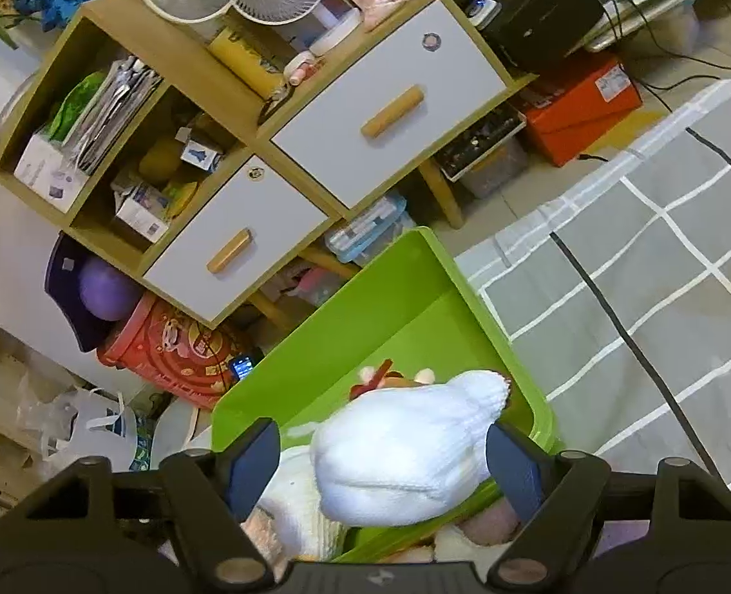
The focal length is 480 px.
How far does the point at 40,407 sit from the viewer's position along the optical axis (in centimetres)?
127.4

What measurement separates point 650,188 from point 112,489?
34.7cm

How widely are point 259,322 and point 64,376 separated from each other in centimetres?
82.3

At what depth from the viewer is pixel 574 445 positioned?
23.9cm

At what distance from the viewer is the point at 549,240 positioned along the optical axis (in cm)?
33.7

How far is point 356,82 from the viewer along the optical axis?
2.347 ft

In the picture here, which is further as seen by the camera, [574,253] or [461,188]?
[461,188]

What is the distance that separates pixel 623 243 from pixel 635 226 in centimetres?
1.5

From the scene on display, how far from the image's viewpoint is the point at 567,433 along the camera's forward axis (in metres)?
0.25

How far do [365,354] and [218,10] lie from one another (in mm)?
778

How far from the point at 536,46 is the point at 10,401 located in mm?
1757

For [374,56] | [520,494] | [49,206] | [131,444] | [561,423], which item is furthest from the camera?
[131,444]

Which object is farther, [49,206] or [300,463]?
[49,206]

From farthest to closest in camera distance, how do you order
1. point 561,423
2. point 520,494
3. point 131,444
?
point 131,444
point 561,423
point 520,494

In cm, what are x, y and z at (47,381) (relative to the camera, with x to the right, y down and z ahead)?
(-109.5, 27.8, 136.7)

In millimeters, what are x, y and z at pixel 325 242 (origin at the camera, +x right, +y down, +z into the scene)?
(-78, -105, 932)

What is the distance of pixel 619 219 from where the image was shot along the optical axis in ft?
0.98

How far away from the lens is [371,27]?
26.97 inches

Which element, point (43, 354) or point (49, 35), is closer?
point (49, 35)

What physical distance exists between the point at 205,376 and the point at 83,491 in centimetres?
115.1

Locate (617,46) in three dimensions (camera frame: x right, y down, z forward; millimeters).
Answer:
(442, -454, 685)

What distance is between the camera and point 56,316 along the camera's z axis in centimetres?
128.0

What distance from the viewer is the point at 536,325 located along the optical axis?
306 mm
